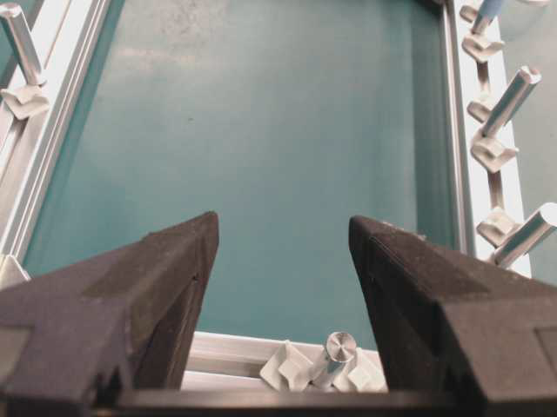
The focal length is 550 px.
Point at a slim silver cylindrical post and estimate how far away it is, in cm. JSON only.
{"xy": [540, 223], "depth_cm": 25.1}
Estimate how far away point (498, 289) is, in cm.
8.5
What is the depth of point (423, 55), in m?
0.399
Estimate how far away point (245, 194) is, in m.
0.334
